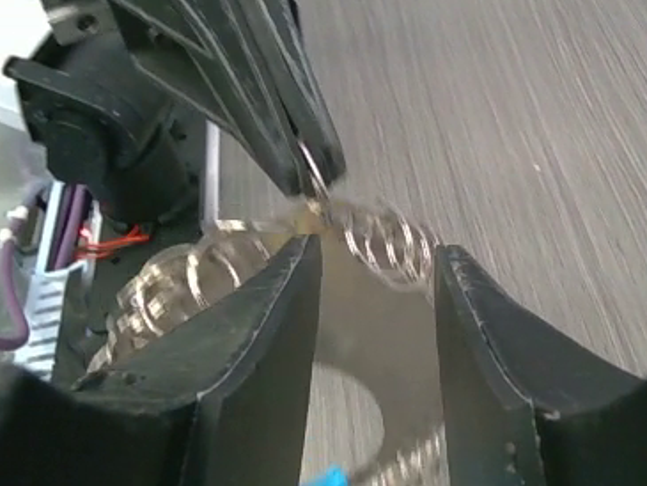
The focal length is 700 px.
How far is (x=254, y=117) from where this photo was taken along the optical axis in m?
0.163

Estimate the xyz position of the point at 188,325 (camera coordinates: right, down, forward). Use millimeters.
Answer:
(-19, 11, 100)

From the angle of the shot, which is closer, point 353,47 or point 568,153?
point 568,153

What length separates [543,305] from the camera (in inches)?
15.47

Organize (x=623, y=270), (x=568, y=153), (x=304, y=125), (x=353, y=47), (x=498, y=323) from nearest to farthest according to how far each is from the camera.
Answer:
(x=498, y=323) → (x=304, y=125) → (x=623, y=270) → (x=568, y=153) → (x=353, y=47)

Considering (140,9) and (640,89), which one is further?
(640,89)

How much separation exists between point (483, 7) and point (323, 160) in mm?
435

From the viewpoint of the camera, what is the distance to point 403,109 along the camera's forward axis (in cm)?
49.9

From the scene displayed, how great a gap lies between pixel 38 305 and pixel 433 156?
276 millimetres

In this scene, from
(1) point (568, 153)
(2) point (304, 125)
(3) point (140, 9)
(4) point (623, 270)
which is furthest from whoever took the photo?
(1) point (568, 153)

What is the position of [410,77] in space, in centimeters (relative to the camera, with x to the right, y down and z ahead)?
(6.6, -12.6, 51.6)

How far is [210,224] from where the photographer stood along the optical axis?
0.476 m

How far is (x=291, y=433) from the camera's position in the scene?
111 mm

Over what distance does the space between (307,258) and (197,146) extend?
1.270ft

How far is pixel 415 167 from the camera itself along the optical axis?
0.467 metres

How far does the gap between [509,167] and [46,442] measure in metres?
0.437

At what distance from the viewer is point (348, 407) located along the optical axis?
385 millimetres

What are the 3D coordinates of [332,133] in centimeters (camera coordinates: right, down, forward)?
(0.2, -2.6, 16.5)

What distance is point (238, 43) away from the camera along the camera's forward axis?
0.159 metres

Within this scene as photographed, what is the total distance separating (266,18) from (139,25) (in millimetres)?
58

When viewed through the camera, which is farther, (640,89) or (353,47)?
(353,47)

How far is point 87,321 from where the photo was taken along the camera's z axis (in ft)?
1.460

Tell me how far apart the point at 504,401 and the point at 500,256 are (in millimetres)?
362
